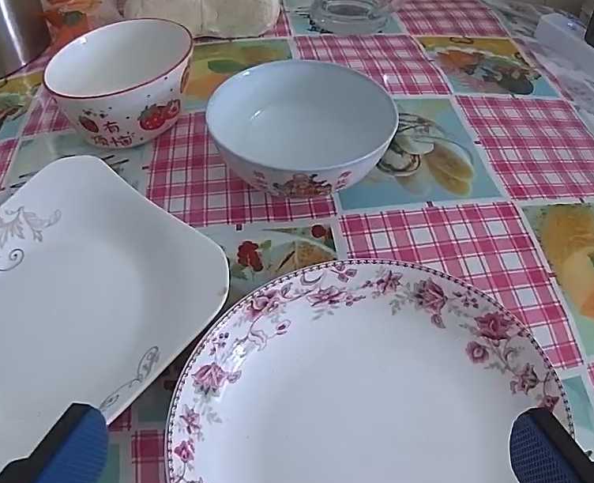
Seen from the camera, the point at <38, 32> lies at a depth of 45.3 cm.
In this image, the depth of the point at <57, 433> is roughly 8.4 cm.
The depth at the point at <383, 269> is 24.4 cm.
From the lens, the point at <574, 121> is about 38.5 cm away.
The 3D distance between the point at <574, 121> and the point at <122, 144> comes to 38.7 cm.
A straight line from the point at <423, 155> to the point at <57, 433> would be 31.2 cm long.
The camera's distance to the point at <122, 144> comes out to 33.4 cm.
